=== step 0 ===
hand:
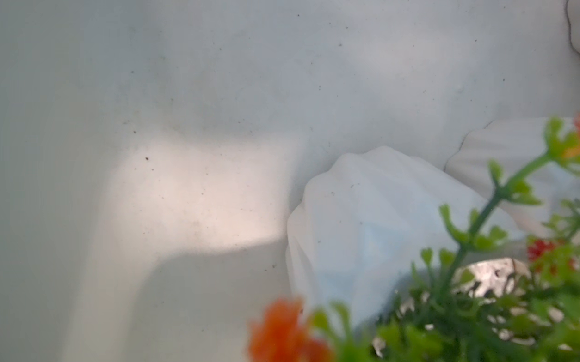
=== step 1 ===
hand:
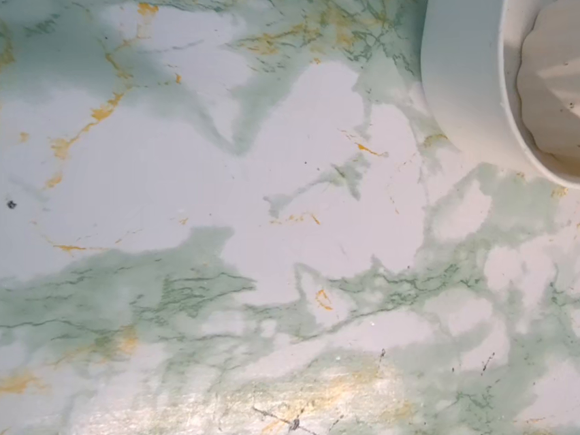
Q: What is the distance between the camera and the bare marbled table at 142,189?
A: 198 mm.
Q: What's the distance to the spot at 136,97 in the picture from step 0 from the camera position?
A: 137 mm.
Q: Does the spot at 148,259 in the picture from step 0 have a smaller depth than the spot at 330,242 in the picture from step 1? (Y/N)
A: Y.
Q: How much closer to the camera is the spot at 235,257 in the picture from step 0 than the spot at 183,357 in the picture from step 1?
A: 60 mm.
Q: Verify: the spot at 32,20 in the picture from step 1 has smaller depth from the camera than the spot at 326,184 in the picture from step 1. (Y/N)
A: Y.
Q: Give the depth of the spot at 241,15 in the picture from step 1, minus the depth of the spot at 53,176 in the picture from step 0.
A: 55 mm.
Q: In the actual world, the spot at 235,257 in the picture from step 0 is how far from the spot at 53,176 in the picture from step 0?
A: 79 mm.
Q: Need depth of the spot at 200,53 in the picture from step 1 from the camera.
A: 194 mm.
